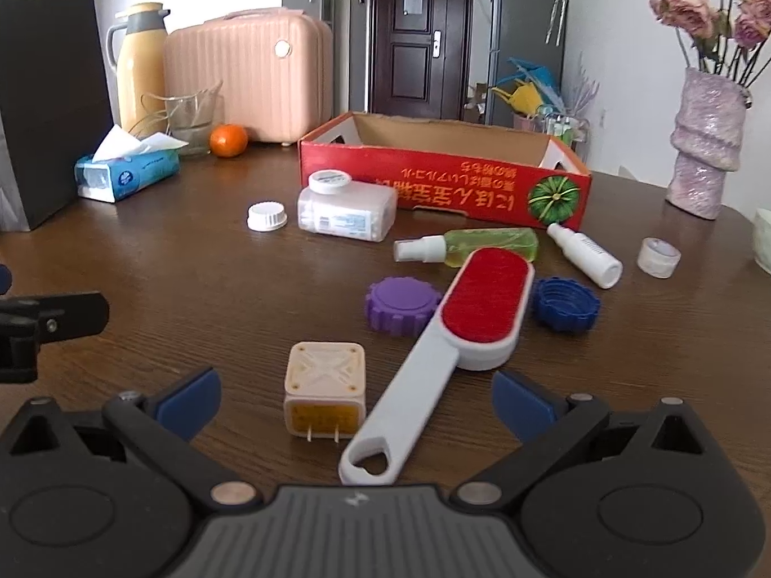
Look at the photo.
Q: With the white jar at pixel (x=336, y=204) as reference, answer right or left: where is the flower vase at pixel (x=696, y=178) in the image?
A: Right
Q: To place the white lid at pixel (x=264, y=217) at the flower vase at pixel (x=696, y=178), which direction across the image would it travel, left or right?
A: Right
Q: To head to the purple cap at pixel (x=402, y=306), should the flower vase at pixel (x=696, y=178) move down or up in the image?
A: Down
Q: I need the image direction: is the purple cap at pixel (x=402, y=306) up or down from the white jar at pixel (x=336, y=204) in this shot?
A: Down
